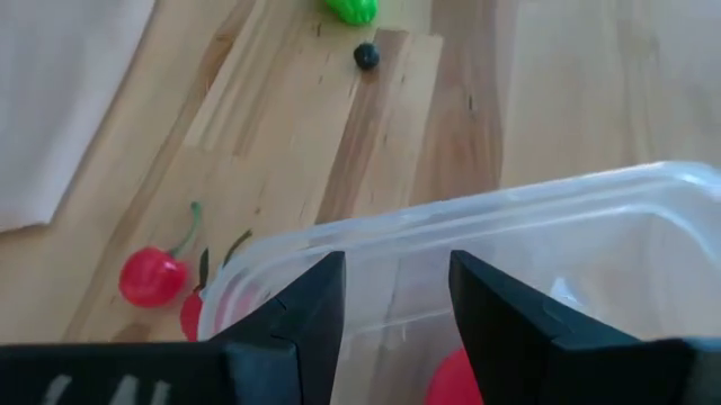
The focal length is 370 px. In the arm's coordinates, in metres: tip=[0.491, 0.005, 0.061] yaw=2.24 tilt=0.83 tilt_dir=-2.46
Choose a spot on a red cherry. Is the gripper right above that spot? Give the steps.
Red cherry: pixel (153, 276)
Spot straight below the gripper: (392, 308)
Error right in the picture: about -0.103 m
Error up in the picture: about 0.010 m
Picture right, in the arm's axes = (cos(yaw), sin(yaw)) = (cos(2.24), sin(2.24)) = (-0.620, 0.784)
Picture up, in the arm's axes = (-sin(yaw), cos(yaw)) = (-0.784, -0.620)
Move = error right * picture right + error up * picture up = -0.103 * (-0.620, 0.784) + 0.010 * (-0.784, -0.620) = (0.056, -0.087) m
Goal = tip + move = (0.491, 0.005) + (0.056, -0.087) = (0.547, -0.082) m
Length of the move = sqrt(0.056^2 + (-0.087)^2) = 0.103 m
Lined up (within 0.02 m)? 0.103 >= 0.02, so no
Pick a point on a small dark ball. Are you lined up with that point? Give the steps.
Small dark ball: pixel (366, 55)
Spot straight below the gripper: (392, 308)
Error right in the picture: about -0.012 m
Error up in the picture: about 0.145 m
Picture right, in the arm's axes = (cos(yaw), sin(yaw)) = (cos(2.24), sin(2.24)) = (-0.620, 0.784)
Picture up, in the arm's axes = (-sin(yaw), cos(yaw)) = (-0.784, -0.620)
Move = error right * picture right + error up * picture up = -0.012 * (-0.620, 0.784) + 0.145 * (-0.784, -0.620) = (-0.106, -0.099) m
Goal = tip + move = (0.491, 0.005) + (-0.106, -0.099) = (0.385, -0.094) m
Length of the move = sqrt((-0.106)^2 + (-0.099)^2) = 0.145 m
Lined up (within 0.02 m)? 0.145 >= 0.02, so no
